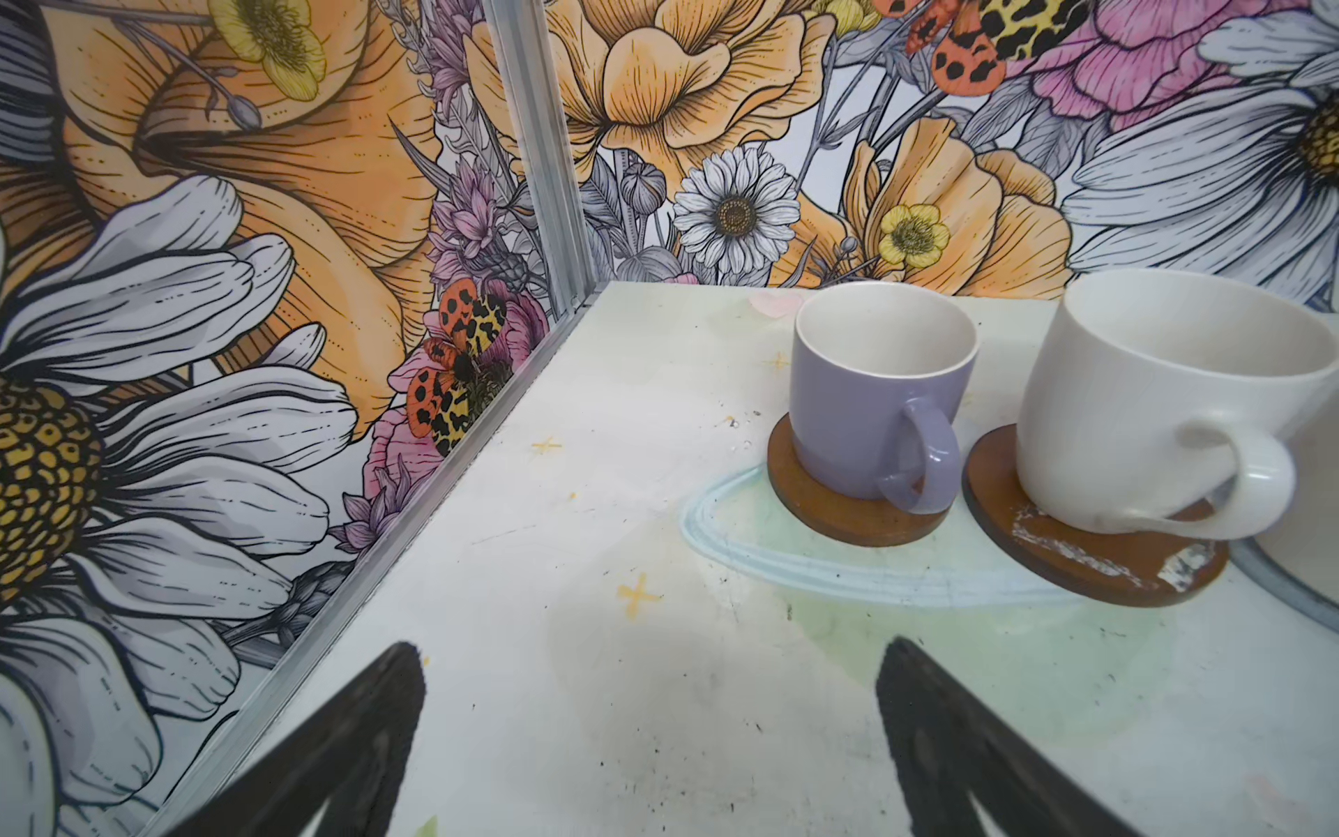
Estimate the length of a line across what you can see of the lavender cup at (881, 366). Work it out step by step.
Physical size ≈ 11.5 cm
Edges: (864, 499), (893, 283)
Apparent size = √((893 − 864)² + (499 − 283)²) = 218 px
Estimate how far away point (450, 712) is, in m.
0.222
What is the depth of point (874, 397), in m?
0.217
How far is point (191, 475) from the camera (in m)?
0.247
